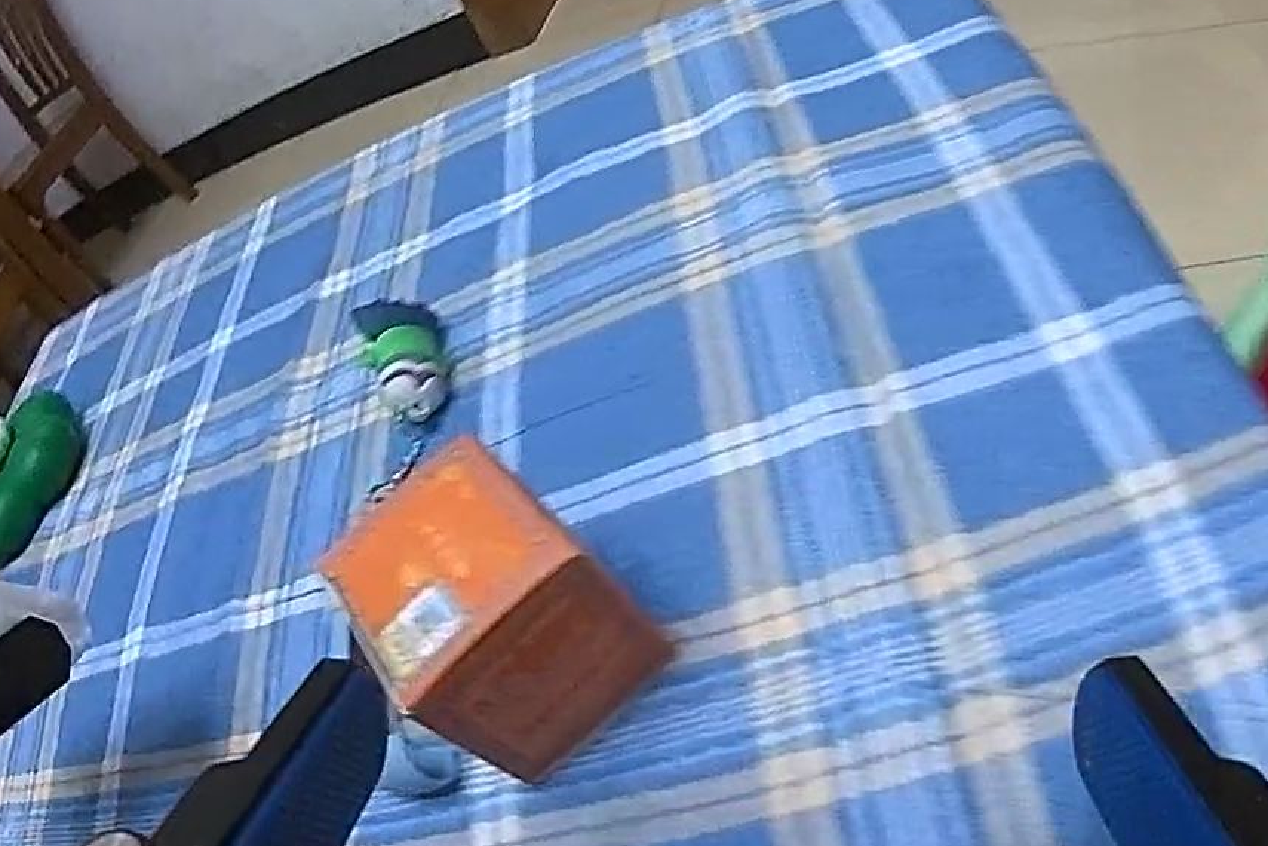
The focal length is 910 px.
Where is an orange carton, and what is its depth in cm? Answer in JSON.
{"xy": [494, 603], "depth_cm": 15.3}
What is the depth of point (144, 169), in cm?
207.1
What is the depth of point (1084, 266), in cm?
22.0
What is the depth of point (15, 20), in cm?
160.0
